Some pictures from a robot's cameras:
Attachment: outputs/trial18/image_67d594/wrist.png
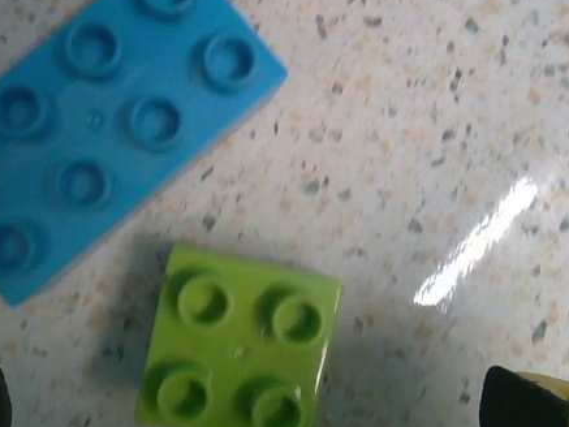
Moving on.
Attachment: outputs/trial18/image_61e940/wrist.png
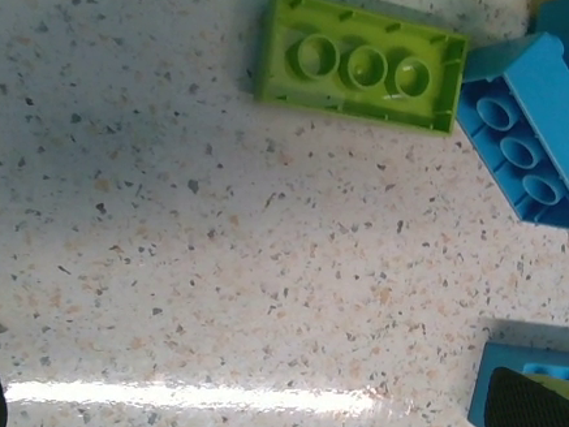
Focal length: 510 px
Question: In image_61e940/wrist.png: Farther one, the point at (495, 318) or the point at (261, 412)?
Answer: Farther: the point at (495, 318)

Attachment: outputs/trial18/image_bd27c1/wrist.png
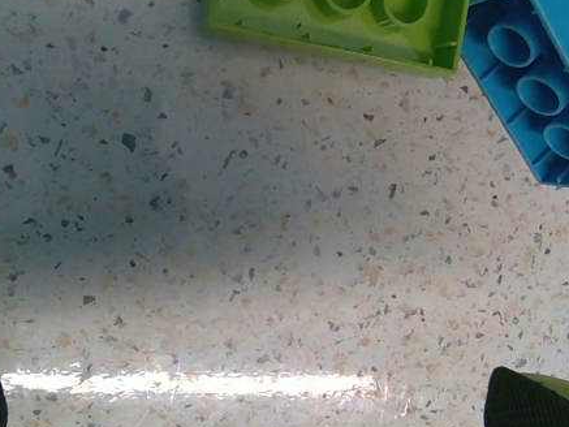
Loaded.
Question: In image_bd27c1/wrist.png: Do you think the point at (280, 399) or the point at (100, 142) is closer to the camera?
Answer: The point at (100, 142) is closest.

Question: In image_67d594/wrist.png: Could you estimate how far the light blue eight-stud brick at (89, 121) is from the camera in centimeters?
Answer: 8.4 centimetres, roughly.

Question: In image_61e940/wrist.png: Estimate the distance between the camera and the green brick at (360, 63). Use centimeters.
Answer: Close to 15.7 centimetres.

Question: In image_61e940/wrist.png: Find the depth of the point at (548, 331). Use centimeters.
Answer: 20.8 centimetres or so.

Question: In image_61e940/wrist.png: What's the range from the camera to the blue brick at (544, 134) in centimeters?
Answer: Maybe 15.5 centimetres.

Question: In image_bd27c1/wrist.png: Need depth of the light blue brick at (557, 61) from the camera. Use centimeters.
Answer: About 12.8 centimetres.

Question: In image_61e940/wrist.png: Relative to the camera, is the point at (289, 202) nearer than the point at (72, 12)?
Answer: no

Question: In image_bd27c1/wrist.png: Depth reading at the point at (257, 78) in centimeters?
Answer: That's 12.7 centimetres.

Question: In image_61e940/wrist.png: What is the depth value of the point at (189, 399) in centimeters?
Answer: Around 16.0 centimetres.

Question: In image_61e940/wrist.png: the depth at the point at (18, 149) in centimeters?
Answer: Close to 13.4 centimetres.

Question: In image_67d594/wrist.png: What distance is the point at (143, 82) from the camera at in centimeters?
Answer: It's about 8.6 centimetres away.

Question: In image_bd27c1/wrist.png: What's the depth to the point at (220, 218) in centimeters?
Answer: The depth is 12.9 centimetres.

